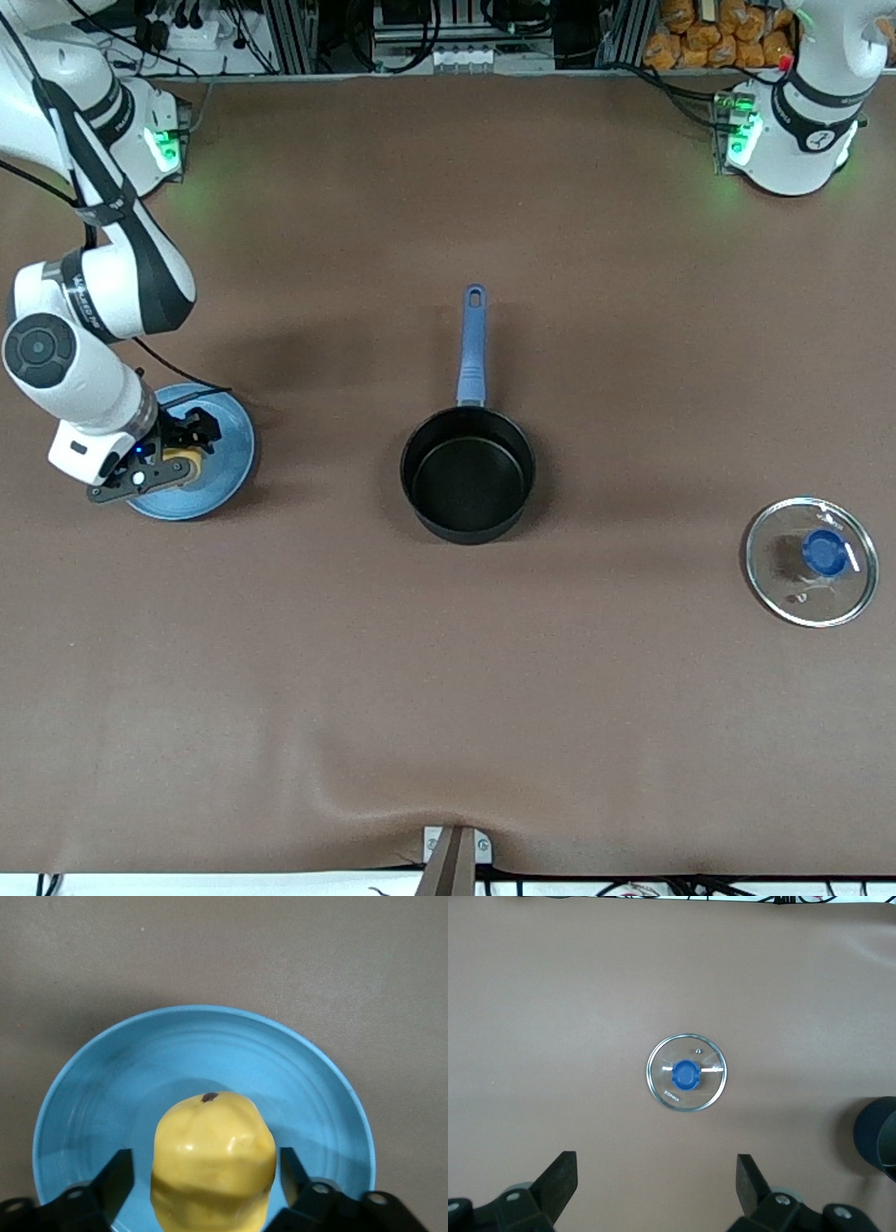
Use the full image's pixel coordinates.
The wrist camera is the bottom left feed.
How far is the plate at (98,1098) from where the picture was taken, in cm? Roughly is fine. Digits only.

16

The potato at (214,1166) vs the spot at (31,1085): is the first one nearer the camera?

yes

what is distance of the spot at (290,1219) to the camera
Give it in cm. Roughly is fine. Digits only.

9

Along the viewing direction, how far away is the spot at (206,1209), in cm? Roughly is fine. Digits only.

12

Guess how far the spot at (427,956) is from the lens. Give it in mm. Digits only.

153

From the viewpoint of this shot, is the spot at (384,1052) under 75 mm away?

no

